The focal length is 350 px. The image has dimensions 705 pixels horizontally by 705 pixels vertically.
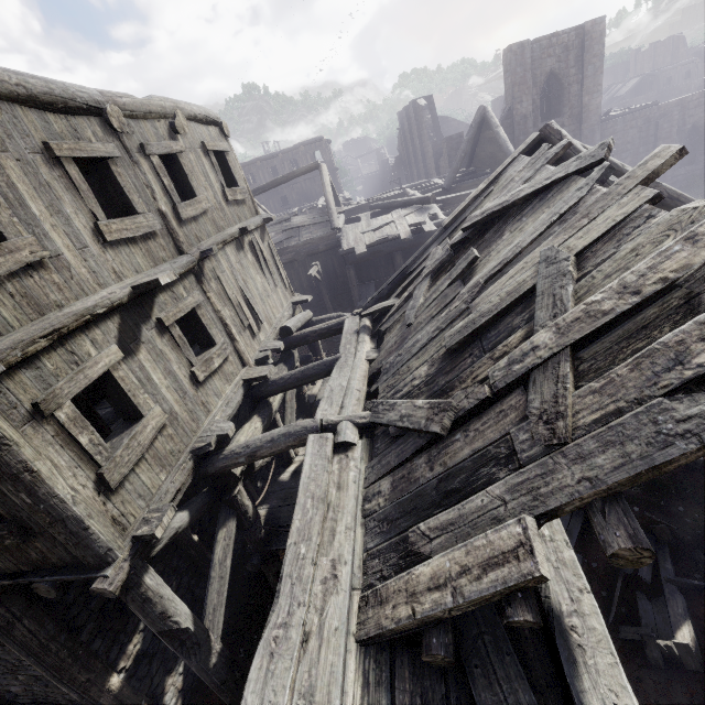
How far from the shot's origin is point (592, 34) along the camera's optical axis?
22547 millimetres

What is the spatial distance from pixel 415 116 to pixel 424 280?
3319 cm

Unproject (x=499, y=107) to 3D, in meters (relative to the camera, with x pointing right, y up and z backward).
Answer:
(22.68, 37.81, -54.38)

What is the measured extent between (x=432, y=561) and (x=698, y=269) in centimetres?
288

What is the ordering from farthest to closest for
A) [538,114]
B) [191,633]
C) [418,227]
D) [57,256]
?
[538,114], [418,227], [191,633], [57,256]

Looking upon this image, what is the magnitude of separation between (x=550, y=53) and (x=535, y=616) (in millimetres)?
32142

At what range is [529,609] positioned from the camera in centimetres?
221

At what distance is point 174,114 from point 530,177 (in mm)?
7527

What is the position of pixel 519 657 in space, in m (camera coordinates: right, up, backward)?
(1.29, -2.35, -2.72)

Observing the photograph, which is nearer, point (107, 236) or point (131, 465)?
point (131, 465)

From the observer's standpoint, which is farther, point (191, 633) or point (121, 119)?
point (121, 119)

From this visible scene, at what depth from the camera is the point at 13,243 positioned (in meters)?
4.15

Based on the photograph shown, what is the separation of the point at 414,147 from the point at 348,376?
38691 millimetres

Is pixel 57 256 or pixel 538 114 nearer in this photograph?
pixel 57 256

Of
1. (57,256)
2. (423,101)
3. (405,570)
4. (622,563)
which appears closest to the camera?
(622,563)

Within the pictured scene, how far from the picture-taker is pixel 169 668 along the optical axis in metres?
7.18

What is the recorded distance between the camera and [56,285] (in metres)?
4.57

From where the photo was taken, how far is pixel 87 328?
483 cm

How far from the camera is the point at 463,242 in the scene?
677cm

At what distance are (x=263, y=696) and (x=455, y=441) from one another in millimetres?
2657

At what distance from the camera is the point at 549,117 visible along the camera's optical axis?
1134 inches

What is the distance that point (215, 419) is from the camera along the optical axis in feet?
22.2

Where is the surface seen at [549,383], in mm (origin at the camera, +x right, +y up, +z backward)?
(1633, -261, -2928)
